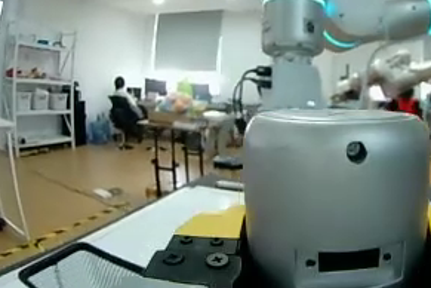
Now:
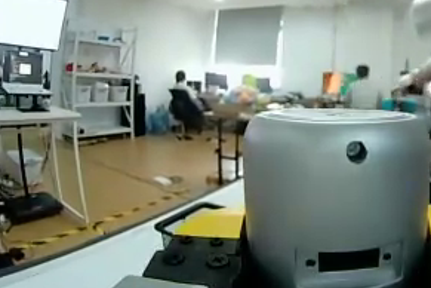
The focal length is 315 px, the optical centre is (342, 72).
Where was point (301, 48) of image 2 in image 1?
[241, 53]
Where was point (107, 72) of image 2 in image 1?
[47, 78]
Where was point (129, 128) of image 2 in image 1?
[70, 137]
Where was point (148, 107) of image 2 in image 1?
[89, 115]
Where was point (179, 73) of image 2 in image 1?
[119, 79]
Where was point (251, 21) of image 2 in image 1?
[190, 26]
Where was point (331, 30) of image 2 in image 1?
hidden
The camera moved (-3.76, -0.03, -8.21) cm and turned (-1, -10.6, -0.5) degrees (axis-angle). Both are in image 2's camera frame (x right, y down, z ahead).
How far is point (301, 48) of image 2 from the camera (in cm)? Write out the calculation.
Match in image 1: (241, 53)
Lens distortion: small
Without the rotation = (241, 53) rotated by (1, 10.6, 0.5) degrees = (302, 48)
Parallax in x = 302 - 301 = 1 px, too small to triangulate
Estimated depth ≈ 502.7 cm
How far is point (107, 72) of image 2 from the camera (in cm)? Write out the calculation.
Match in image 1: (47, 78)
Lens distortion: too large to triangulate
Estimated depth ≈ 365.0 cm
